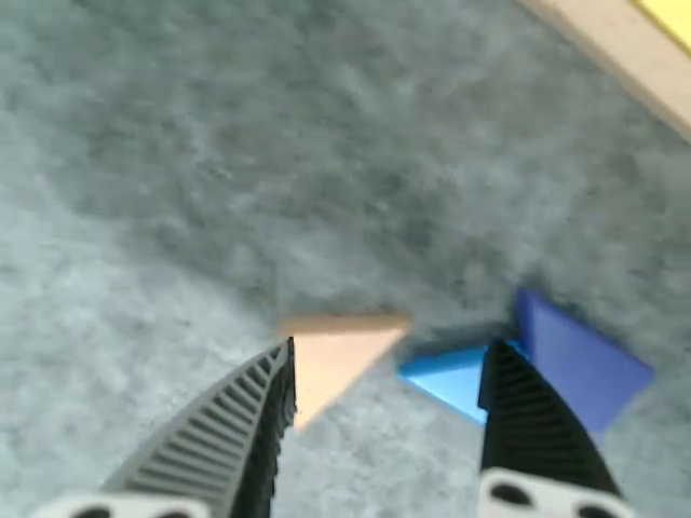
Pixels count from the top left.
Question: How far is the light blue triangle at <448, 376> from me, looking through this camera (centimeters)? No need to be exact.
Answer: The light blue triangle at <448, 376> sits about 14 centimeters away.

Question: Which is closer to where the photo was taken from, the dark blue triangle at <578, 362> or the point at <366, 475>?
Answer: I'd say the dark blue triangle at <578, 362>.

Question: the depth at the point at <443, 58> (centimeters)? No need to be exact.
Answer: Looks like 11 centimeters.

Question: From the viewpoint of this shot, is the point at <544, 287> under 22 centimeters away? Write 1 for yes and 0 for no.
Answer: 1

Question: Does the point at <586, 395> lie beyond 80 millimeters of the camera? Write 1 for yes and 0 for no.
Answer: 1

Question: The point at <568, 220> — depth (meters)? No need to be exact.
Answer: The point at <568, 220> sits about 0.14 meters away.

